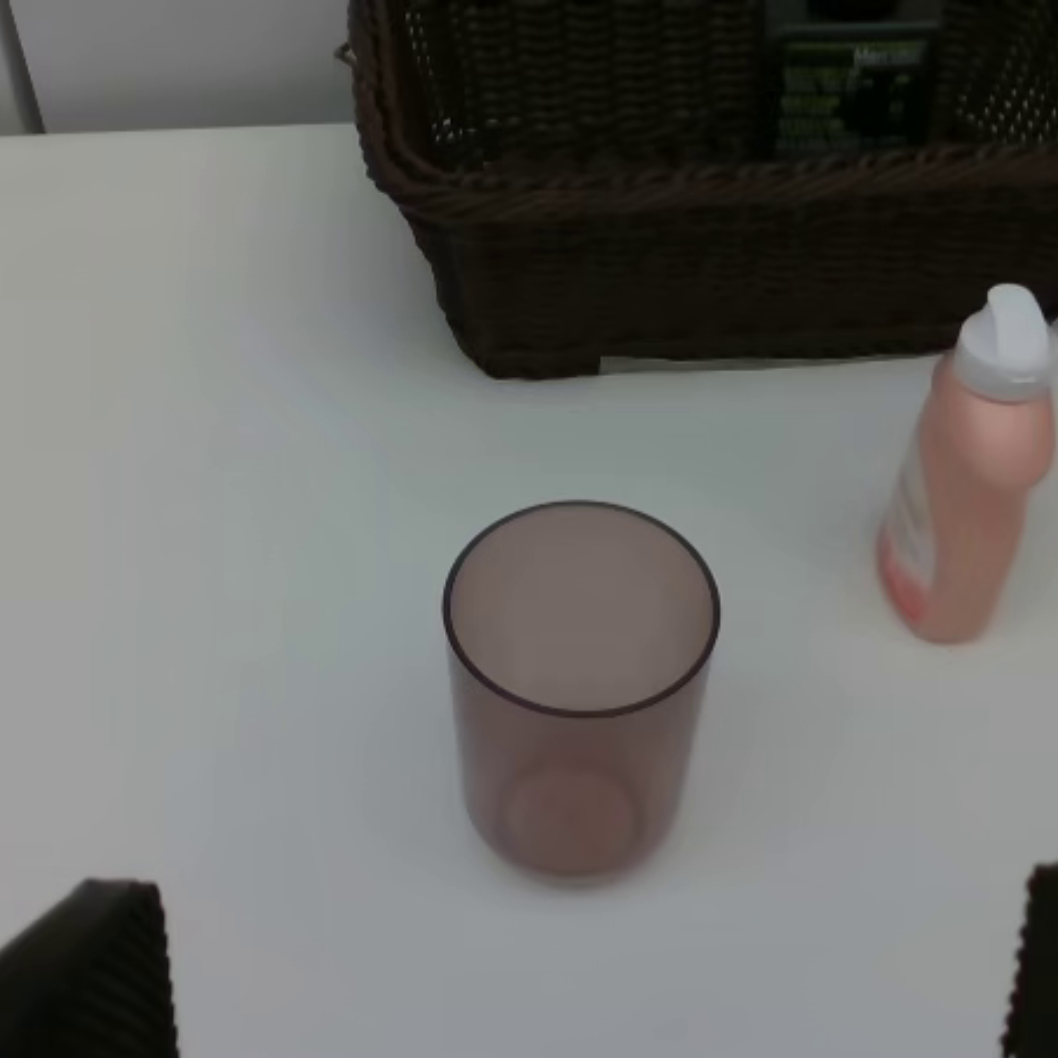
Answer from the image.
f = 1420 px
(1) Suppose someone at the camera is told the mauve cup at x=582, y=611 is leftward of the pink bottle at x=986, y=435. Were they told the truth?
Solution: Yes.
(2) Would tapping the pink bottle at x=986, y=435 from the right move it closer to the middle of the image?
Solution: Yes.
